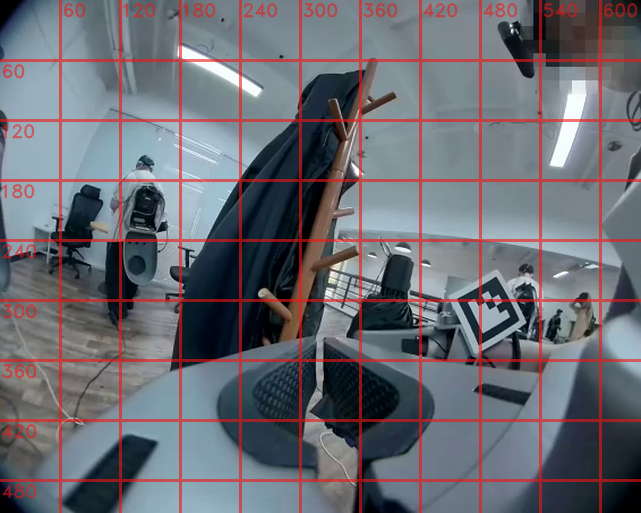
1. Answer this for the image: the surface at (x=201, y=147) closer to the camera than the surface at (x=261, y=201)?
no
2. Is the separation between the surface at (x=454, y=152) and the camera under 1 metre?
no
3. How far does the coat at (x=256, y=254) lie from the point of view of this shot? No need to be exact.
0.3 metres
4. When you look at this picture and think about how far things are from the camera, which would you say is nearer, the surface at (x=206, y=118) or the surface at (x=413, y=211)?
the surface at (x=206, y=118)
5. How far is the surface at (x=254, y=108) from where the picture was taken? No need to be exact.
2.6 metres
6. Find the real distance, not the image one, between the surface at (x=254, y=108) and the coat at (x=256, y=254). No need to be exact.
3.8 metres
